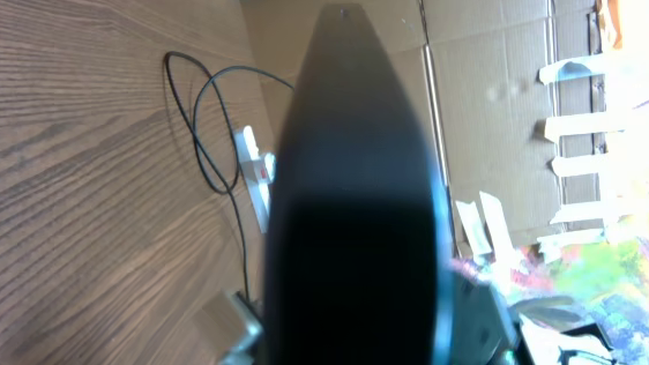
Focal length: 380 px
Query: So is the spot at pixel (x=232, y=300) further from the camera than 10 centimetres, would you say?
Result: yes
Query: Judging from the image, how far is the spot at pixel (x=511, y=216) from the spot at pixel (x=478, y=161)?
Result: approximately 19.2 centimetres
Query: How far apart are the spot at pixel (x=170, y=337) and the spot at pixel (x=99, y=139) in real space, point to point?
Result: approximately 19.2 centimetres
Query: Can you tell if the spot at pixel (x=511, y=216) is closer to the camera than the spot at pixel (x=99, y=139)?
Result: no
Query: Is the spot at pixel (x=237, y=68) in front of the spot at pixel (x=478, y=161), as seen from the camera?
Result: yes
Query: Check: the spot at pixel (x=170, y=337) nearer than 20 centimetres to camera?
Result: no
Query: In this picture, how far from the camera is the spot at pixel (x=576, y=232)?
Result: approximately 107.7 centimetres
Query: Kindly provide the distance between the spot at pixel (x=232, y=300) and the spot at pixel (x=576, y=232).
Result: approximately 116.8 centimetres
